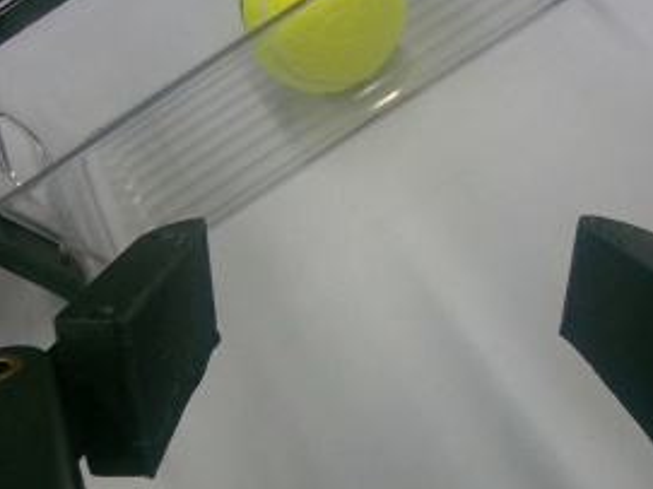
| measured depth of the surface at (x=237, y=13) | 29.2 centimetres. |
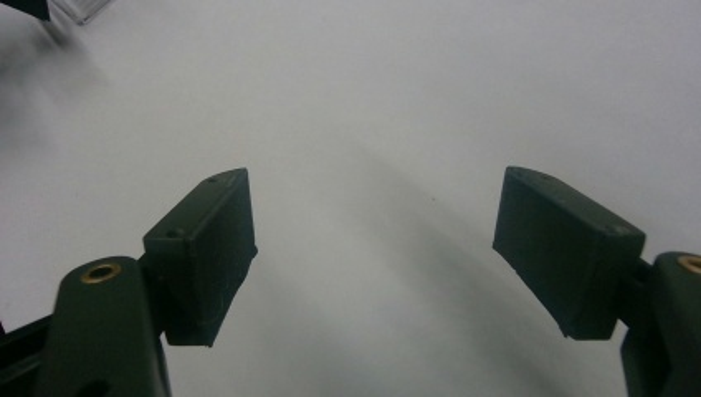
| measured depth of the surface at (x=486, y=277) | 13.7 centimetres. |
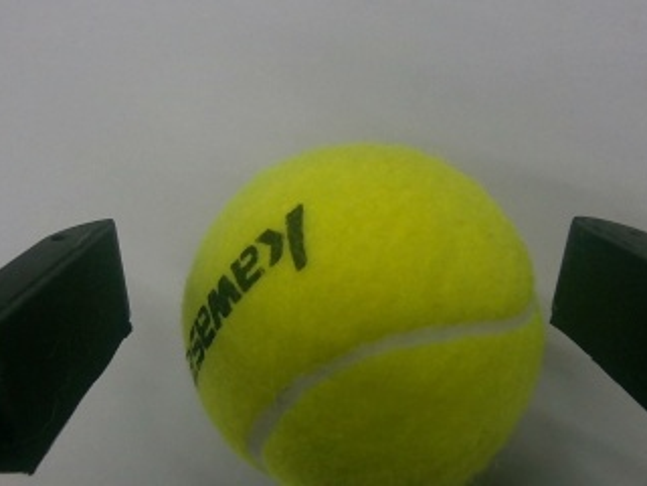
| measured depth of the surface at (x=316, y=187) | 6.6 centimetres. |
